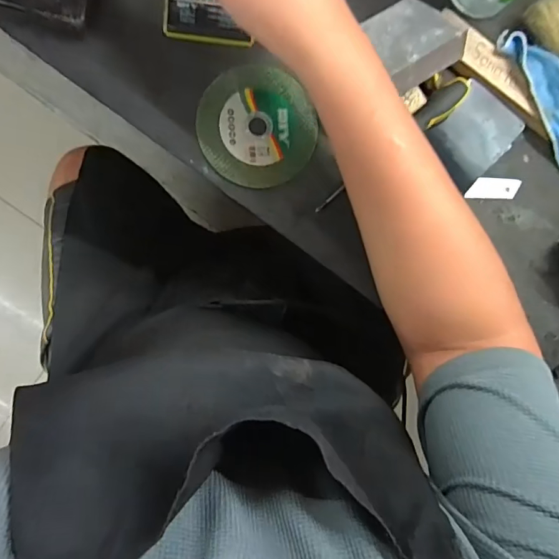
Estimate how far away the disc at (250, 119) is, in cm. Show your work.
Opposite edges: (257, 65), (257, 189)
Real span ≈ 10.9 cm
Apparent span = 189 − 65 = 124 px
Focal length ≈ 440 px
Depth = focal length × real span ÷ apparent span = 440 × 10.9 ÷ 124 = 38.7 cm
